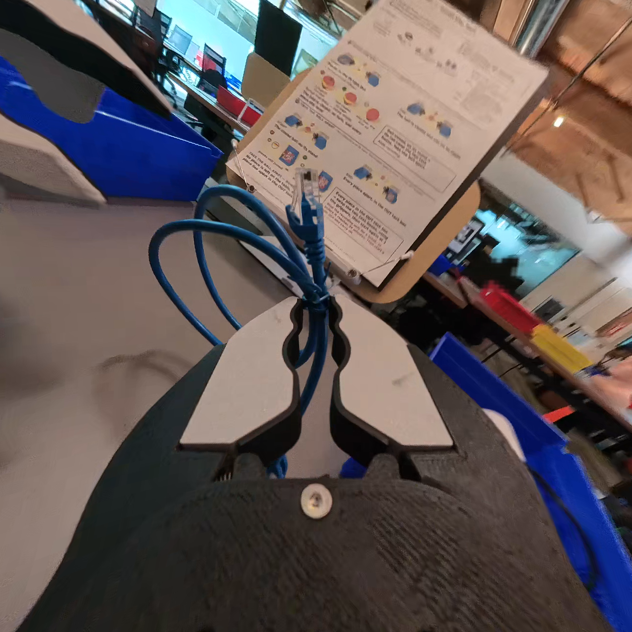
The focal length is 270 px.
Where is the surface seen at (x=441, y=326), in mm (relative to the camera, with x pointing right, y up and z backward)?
(919, -79, -1946)

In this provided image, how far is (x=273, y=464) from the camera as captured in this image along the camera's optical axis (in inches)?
7.78

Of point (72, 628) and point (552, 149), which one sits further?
point (552, 149)

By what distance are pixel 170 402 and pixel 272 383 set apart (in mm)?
28

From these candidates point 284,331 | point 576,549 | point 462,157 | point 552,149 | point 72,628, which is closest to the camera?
point 72,628

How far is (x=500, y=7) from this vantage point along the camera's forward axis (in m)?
2.746

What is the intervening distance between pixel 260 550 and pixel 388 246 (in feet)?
1.252

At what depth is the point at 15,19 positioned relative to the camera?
0.109m

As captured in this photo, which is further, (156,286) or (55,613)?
(156,286)

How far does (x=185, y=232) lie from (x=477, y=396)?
0.515 m

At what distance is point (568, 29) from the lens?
2.786 metres

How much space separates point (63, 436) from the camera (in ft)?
0.516

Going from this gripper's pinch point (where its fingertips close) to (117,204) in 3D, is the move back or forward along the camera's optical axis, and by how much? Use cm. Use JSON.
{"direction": "forward", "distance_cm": 21.5}

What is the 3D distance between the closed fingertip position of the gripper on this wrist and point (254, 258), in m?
0.360

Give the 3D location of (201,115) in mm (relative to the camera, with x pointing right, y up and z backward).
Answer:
(-795, 1392, -1837)

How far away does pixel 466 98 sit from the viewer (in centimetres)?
39.8

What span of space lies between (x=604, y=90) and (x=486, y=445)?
20.022 ft

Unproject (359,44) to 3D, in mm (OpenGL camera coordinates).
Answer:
(66, 416, -407)

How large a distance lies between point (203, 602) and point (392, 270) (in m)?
0.379

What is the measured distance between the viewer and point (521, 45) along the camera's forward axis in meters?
2.664

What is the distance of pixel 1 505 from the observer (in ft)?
0.416

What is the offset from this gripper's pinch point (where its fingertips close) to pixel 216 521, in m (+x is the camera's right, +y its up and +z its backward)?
(-0.018, -0.045, 0.097)

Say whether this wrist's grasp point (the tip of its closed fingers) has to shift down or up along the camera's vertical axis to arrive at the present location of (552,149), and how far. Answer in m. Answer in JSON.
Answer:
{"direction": "up", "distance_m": 3.098}

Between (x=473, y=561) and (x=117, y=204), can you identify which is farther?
(x=117, y=204)

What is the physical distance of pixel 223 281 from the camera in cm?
36.6

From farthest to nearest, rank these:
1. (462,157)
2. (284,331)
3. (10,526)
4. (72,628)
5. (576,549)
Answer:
(462,157)
(576,549)
(10,526)
(284,331)
(72,628)
